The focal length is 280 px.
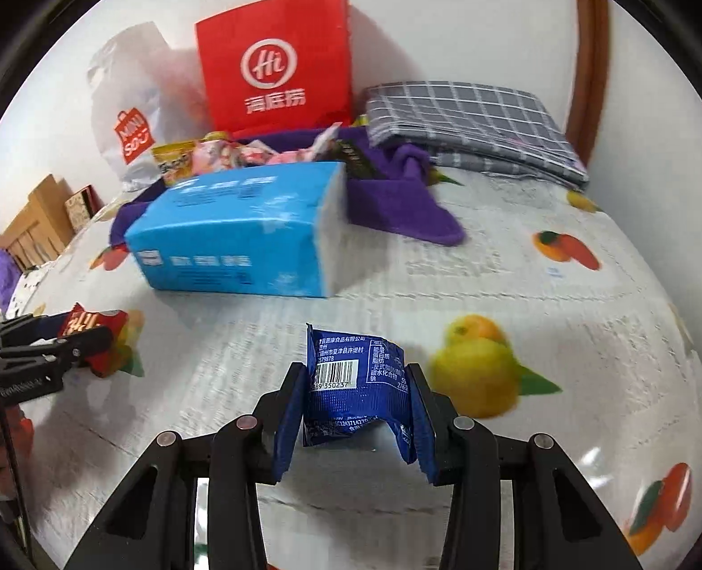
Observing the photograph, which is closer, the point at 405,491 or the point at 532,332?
the point at 405,491

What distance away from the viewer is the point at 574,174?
0.284 meters

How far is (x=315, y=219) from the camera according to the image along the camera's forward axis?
0.139 meters

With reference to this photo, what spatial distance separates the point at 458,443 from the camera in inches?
2.60

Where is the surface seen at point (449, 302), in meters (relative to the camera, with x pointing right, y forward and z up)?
(0.061, 0.163, -0.010)

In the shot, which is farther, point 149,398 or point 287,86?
point 287,86

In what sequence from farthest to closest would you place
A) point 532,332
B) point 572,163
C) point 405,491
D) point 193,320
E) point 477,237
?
1. point 572,163
2. point 477,237
3. point 193,320
4. point 532,332
5. point 405,491

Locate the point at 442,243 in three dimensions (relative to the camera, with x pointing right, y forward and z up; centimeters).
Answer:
(7.0, 20.4, 3.2)

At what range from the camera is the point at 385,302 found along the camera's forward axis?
0.167m

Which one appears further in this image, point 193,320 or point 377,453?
point 193,320

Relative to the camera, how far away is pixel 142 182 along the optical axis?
39.7cm

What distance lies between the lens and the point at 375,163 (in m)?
0.314

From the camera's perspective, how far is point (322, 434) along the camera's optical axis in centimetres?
9.3

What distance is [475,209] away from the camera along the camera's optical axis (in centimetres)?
24.5

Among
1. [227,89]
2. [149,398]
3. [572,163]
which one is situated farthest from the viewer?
[227,89]

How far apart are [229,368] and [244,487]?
0.098 m

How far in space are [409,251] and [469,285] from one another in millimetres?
52

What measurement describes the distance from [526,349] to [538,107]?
498 millimetres

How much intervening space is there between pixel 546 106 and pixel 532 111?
9.5cm

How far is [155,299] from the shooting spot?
0.594 ft

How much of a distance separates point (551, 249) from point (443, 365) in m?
0.166

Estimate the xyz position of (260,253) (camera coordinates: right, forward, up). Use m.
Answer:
(-0.052, 0.152, 0.018)

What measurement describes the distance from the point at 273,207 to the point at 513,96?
0.509 metres
